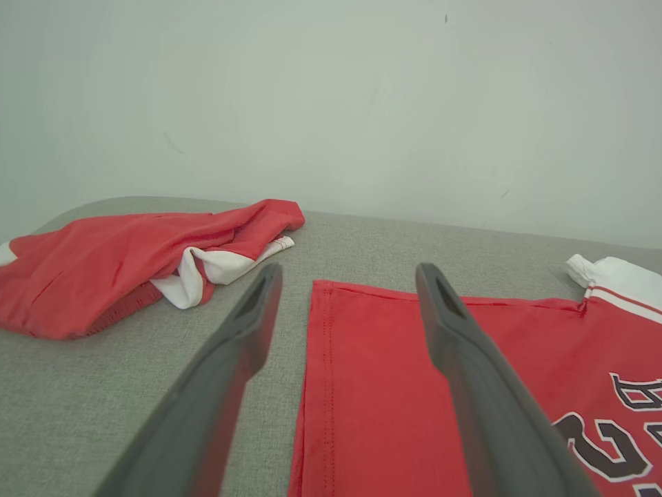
Which is the closer of the two, the point at x=154, y=374 or the point at x=280, y=88?
The point at x=154, y=374 is closest.
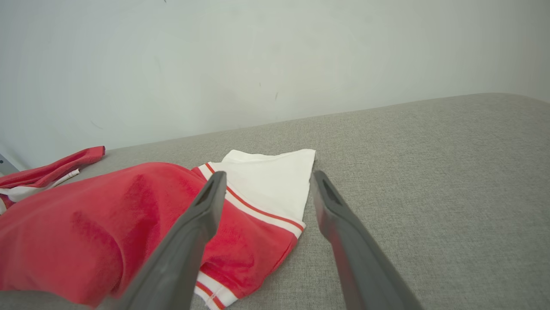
Which is the closer of the two, the point at x=504, y=121 or the point at x=140, y=247?
The point at x=140, y=247 is closest.
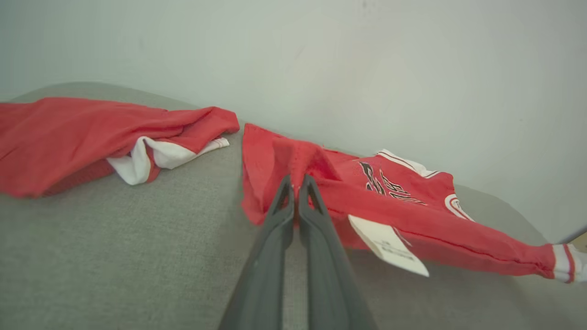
Which is the closer of the two, the point at x=207, y=131 or the point at x=428, y=44?
The point at x=207, y=131 is closest.
